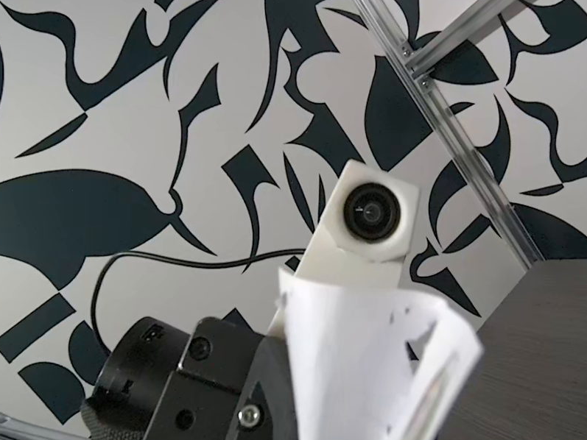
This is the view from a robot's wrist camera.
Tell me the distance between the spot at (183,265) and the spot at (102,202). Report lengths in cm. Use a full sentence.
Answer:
The distance separating the spot at (183,265) and the spot at (102,202) is roughly 13.6 cm.
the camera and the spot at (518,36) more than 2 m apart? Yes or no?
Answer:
No.
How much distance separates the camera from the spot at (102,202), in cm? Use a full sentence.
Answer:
The distance from the camera to the spot at (102,202) is 73.2 cm.
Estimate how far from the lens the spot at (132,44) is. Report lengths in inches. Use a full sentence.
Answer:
Looking through the camera, the spot at (132,44) is about 29.8 in away.
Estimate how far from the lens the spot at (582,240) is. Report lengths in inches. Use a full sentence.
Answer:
From the viewpoint of this photo, the spot at (582,240) is 30.0 in away.
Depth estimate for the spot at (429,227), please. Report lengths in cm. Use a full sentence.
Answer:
Looking through the camera, the spot at (429,227) is about 85.8 cm away.
